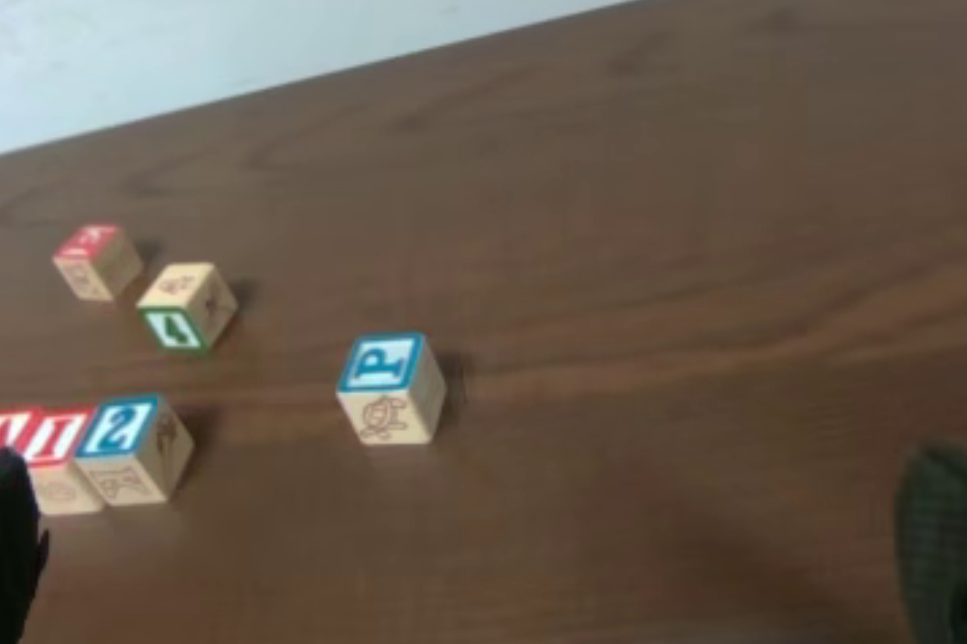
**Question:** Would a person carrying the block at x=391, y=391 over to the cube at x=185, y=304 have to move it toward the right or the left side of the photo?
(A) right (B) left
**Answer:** B

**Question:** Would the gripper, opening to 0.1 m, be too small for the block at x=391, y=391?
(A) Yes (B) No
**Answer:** B

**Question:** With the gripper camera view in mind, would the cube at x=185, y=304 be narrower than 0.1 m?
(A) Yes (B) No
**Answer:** A

